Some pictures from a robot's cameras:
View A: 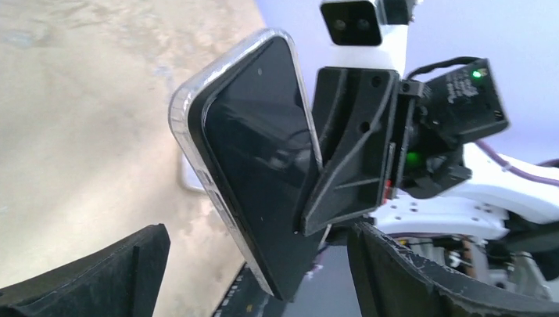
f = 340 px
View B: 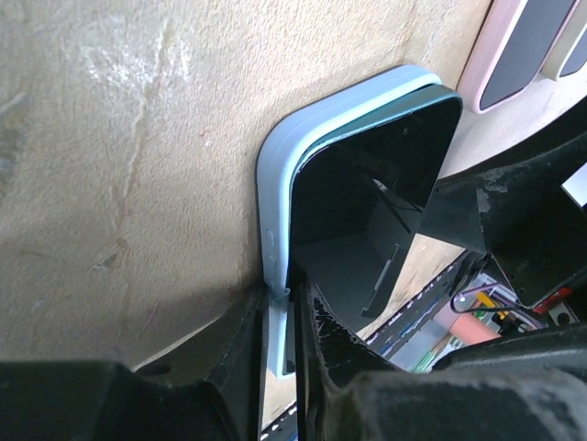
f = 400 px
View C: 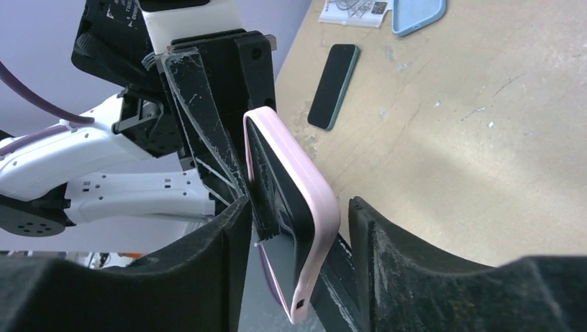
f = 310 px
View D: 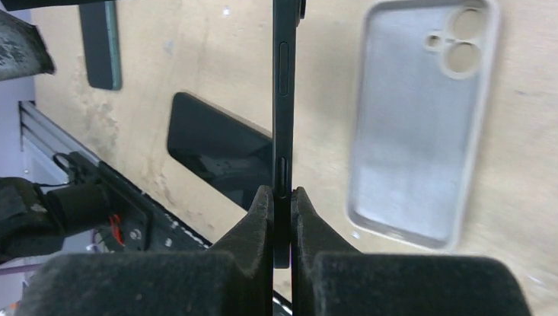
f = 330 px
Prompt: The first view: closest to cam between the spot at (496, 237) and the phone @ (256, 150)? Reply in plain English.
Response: The phone @ (256, 150), I think.

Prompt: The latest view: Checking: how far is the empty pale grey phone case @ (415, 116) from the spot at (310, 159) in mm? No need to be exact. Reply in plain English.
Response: Around 85 millimetres, point to point.

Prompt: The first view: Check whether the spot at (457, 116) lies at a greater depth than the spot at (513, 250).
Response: No.

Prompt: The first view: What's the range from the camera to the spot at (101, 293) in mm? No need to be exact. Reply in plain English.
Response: I'd estimate 88 millimetres.

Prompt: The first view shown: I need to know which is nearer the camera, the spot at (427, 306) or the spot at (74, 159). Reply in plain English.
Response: The closer one is the spot at (427, 306).

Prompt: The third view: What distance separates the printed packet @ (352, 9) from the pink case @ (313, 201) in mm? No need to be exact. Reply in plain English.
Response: It comes to 511 millimetres.

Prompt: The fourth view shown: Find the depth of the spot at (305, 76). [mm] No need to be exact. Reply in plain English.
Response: The camera is 247 millimetres from the spot at (305, 76).

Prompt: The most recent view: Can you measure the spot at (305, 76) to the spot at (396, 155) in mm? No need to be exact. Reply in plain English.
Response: The distance is about 88 millimetres.

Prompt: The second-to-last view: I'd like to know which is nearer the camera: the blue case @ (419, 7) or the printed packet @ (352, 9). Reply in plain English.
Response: That's the blue case.

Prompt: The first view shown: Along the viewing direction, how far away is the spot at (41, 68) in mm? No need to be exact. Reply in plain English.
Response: The depth is 308 millimetres.

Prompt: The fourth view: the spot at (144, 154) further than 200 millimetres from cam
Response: Yes.

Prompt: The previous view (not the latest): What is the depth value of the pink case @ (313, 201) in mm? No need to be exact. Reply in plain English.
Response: About 120 millimetres from the camera.

